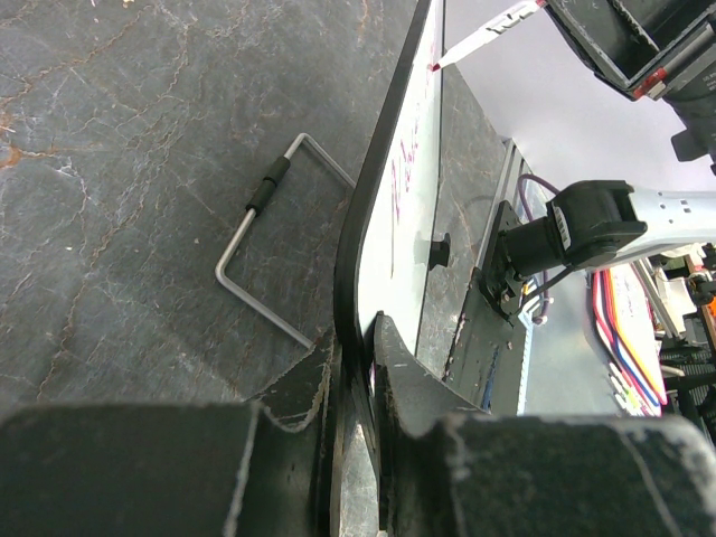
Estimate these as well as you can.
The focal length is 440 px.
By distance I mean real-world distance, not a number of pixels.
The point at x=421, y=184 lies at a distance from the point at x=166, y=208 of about 137 mm.
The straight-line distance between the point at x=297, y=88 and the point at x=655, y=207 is 391 mm.
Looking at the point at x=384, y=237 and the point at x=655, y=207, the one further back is the point at x=655, y=207.
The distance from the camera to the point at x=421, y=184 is 231 mm.
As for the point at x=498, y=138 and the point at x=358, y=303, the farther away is the point at x=498, y=138.
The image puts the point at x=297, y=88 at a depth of 356 mm.
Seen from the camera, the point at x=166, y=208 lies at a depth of 234 mm.
